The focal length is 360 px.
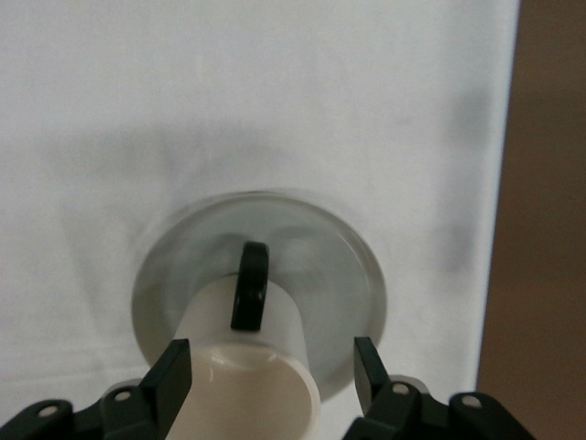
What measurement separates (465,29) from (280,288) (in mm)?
209

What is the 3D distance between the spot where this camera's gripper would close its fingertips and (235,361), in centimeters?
3.9

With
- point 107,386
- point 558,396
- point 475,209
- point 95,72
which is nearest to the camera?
point 95,72

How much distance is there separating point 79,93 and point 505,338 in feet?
1.185

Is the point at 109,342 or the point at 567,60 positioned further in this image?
the point at 109,342

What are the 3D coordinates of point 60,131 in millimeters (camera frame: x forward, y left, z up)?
(222, 148, 57)

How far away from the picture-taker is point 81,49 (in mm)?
209

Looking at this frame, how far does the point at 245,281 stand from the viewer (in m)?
0.184

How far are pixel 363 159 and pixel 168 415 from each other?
0.183 meters

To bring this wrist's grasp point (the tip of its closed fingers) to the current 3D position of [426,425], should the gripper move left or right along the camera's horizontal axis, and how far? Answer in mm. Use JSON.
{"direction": "right", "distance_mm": 48}

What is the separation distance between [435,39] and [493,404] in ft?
0.677

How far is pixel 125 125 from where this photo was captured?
223 millimetres

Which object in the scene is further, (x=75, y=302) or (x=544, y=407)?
(x=544, y=407)

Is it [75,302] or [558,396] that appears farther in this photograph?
[558,396]

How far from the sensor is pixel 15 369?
0.270 meters

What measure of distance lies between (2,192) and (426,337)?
1.058 feet

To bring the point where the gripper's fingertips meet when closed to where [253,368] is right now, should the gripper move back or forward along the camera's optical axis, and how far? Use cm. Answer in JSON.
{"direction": "forward", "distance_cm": 3.2}

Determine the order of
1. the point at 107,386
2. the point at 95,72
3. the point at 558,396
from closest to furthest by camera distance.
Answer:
1. the point at 95,72
2. the point at 107,386
3. the point at 558,396

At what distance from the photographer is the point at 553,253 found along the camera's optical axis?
0.270 meters

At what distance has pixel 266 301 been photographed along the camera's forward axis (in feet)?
0.755

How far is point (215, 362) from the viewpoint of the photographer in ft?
0.624

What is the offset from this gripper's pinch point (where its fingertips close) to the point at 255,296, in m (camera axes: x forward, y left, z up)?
(0.018, 0.009, 0.021)

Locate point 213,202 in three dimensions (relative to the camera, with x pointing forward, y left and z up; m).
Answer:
(0.241, 0.055, 0.013)

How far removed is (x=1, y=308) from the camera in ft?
0.834

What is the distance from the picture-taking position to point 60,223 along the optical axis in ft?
0.783

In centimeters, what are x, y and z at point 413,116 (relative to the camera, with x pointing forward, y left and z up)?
(23.3, -7.8, 6.9)

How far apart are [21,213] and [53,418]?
0.623 ft
